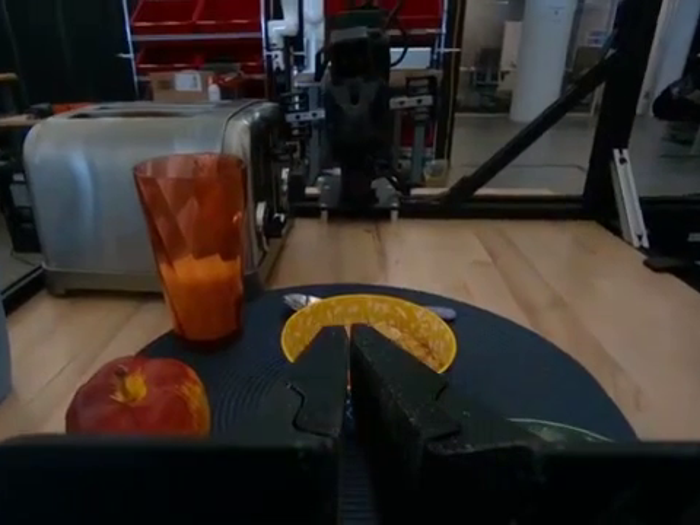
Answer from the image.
Can you tell me which is farther away, the spot at pixel (605, 201) or the spot at pixel (269, 234)?
Answer: spot at pixel (605, 201)
Please identify which of the spot at pixel (29, 78) and the spot at pixel (514, 349) is nearest the camera.
Answer: spot at pixel (514, 349)
Please compare the spot at pixel (206, 85) and the spot at pixel (670, 143) and say which is nearer to the camera.
Answer: spot at pixel (206, 85)
From this vantage point, how far off is the spot at pixel (302, 137)? (Unit: inches)
Answer: 23.3
how far the spot at pixel (206, 85) from the spot at pixel (302, 137)
(Unit: inches)
Answer: 96.5
